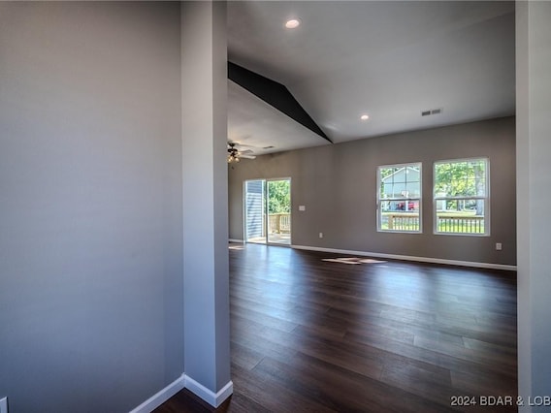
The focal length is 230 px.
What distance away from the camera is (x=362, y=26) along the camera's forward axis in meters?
2.32

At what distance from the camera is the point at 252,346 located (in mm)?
2023

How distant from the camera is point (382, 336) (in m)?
2.11

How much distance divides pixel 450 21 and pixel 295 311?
11.2 ft

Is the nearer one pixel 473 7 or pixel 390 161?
pixel 473 7

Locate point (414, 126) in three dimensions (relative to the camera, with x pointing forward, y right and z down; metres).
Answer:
(4.84, 2.91, -1.66)

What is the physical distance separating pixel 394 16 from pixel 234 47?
162 centimetres

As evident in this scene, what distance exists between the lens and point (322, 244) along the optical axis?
20.5ft

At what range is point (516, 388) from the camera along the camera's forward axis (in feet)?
4.95

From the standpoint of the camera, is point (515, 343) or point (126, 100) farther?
point (515, 343)

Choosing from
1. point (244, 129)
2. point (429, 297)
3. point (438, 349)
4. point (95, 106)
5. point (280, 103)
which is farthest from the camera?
point (244, 129)

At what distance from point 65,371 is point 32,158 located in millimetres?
975

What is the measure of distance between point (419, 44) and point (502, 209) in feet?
11.9

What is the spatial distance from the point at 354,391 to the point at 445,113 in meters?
4.69

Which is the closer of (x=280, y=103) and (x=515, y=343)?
(x=515, y=343)

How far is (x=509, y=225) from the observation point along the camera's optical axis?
423cm

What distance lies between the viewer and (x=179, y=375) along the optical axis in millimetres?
1571

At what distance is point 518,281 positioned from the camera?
1.01 metres

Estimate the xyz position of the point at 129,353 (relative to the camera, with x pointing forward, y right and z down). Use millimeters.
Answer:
(1332, -816, 825)

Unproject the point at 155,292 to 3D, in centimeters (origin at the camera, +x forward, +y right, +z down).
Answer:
(144, -73, 52)

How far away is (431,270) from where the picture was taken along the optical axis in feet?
13.7

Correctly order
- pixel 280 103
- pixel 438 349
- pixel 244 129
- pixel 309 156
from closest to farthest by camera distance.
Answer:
1. pixel 438 349
2. pixel 280 103
3. pixel 244 129
4. pixel 309 156

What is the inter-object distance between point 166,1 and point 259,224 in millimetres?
6778
